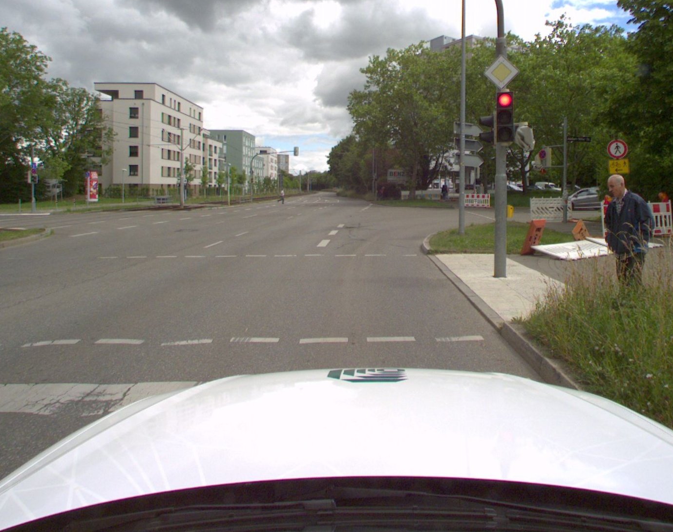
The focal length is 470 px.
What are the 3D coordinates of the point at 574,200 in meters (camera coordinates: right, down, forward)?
(16.37, -4.37, 31.42)

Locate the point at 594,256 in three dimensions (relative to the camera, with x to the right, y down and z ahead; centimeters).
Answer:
(262, -9, 473)

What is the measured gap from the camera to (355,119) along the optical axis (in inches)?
1739

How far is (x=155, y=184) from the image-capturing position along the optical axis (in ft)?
243

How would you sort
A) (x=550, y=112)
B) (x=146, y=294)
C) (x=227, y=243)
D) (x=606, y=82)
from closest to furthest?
(x=146, y=294) < (x=227, y=243) < (x=606, y=82) < (x=550, y=112)

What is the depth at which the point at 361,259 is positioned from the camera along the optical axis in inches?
410

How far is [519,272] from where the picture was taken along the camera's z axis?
8.26 meters

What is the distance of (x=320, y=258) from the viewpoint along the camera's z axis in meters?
10.7

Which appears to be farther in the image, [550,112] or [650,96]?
[550,112]

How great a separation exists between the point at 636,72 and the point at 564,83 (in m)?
16.4

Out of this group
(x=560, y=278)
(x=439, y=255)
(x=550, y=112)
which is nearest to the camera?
(x=560, y=278)

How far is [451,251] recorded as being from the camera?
36.0 feet

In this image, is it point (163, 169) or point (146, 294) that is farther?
point (163, 169)

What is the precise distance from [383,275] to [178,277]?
3651 millimetres

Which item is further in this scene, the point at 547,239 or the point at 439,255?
the point at 547,239

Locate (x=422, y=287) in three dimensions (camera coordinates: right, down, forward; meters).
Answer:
(1.37, 0.31, 7.61)

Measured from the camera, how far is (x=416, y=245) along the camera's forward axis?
41.3 ft

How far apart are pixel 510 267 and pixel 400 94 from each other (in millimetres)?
35317

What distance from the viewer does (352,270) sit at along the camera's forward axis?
9127 millimetres

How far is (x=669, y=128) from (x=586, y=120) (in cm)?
479

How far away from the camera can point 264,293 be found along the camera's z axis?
23.8ft

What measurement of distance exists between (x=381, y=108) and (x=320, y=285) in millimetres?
40446

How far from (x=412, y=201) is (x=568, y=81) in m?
17.8
